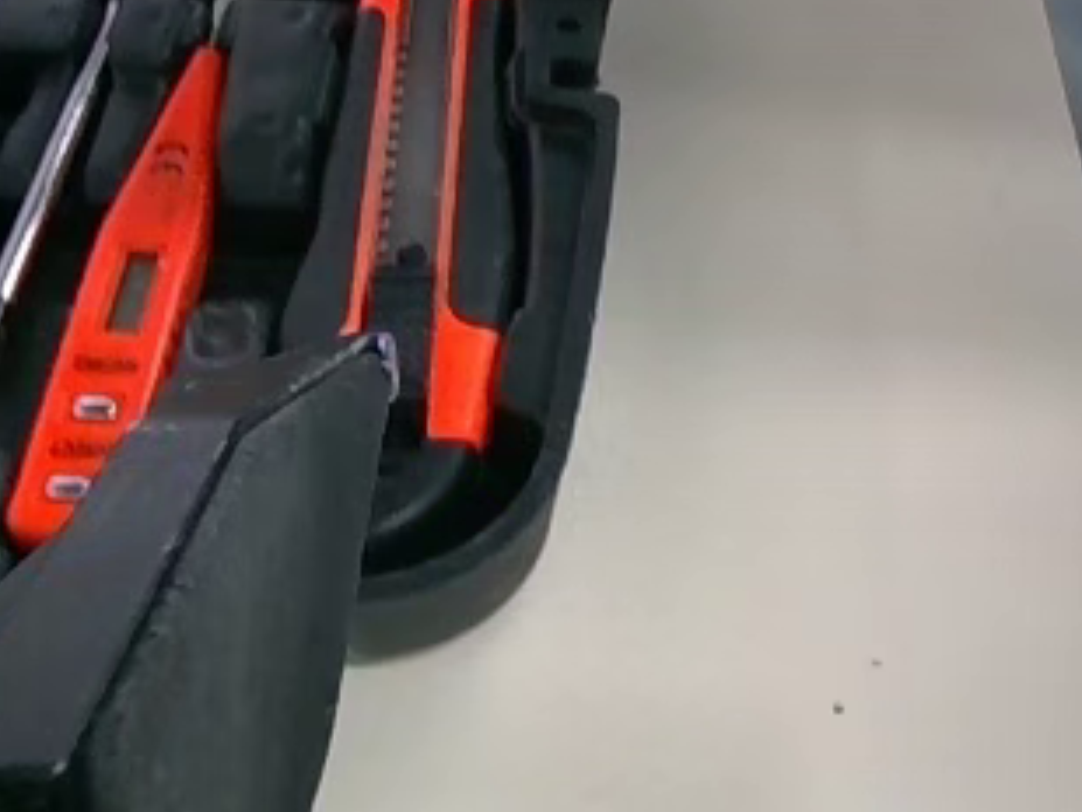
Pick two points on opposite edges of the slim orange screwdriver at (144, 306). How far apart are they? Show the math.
Real size ≈ 1.7 cm
Opposite edges: (81, 283), (183, 321)
Size in the image = √((183 - 81)² + (321 - 283)²) = 109 px
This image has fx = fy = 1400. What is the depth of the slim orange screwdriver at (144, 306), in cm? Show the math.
Distance from the camera = focal length · real size / size in the image = 1400 · 1.7 / 109 = 21.8 cm
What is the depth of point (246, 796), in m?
0.074
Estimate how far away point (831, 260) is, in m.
0.270
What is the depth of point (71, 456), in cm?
20.3
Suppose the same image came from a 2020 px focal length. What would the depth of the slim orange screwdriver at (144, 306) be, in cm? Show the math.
Distance from the camera = focal length · real size / size in the image = 2020 · 1.7 / 109 = 31.5 cm
